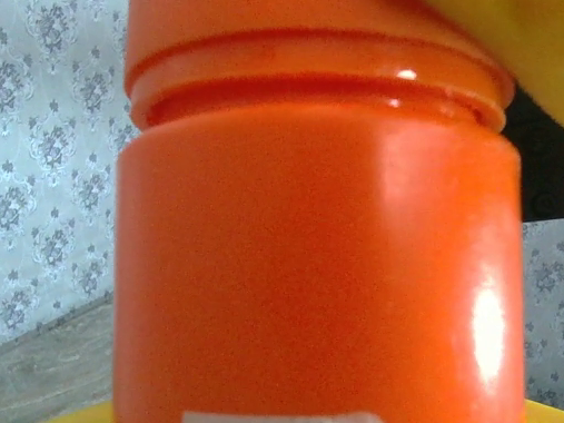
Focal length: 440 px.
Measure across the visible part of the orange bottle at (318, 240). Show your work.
True span ~ 5.1 cm
Edge pixels: (116, 240), (521, 240)
Span in pixels = 521 - 116 = 405 px
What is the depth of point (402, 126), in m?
0.042
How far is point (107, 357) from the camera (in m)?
0.526
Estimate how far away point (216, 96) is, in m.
0.046
